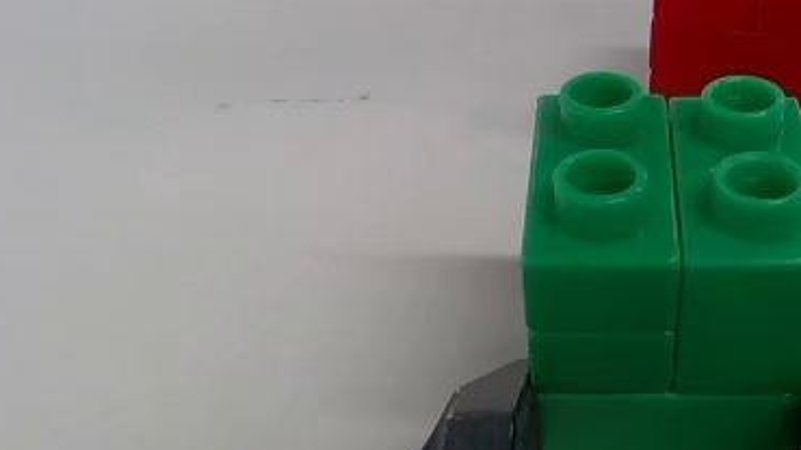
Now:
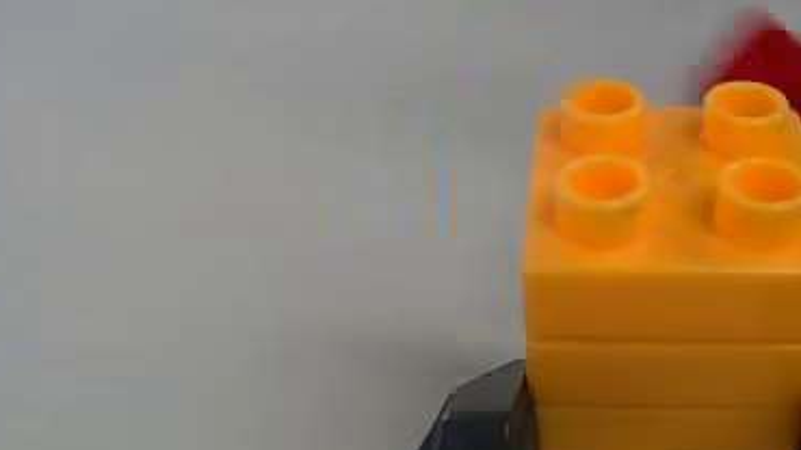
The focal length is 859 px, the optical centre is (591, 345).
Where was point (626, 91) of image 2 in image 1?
moved
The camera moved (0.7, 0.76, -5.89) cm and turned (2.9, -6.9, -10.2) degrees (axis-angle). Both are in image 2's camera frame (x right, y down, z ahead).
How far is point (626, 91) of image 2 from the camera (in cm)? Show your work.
In image 1: it moved, so can't triangulate
Estimated depth ≈ 9.9 cm
